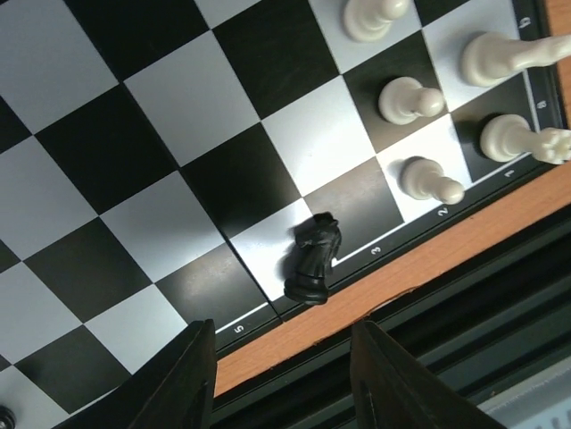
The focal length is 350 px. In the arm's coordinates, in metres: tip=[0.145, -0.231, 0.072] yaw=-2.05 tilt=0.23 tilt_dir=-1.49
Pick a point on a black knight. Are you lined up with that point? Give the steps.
Black knight: at (312, 258)
Going straight down, the gripper lands at: (262, 268)
Offset right in the picture ≈ 0.017 m
Offset up in the picture ≈ 0.007 m
Picture right, in the arm's axes = (cos(yaw), sin(yaw)) = (cos(-2.05), sin(-2.05)) = (-0.461, -0.887)
Picture up, in the arm's axes = (-sin(yaw), cos(yaw)) = (0.887, -0.461)
Move = offset right × picture right + offset up × picture up = 0.017 × (-0.461, -0.887) + 0.007 × (0.887, -0.461) = (-0.002, -0.018) m
Goal = tip + move = (0.145, -0.231) + (-0.002, -0.018) = (0.143, -0.249) m
Length of the move = √((-0.002)² + (-0.018)²) = 0.018 m
Lined up (within 0.02 m)? 0.018 < 0.02, so yes
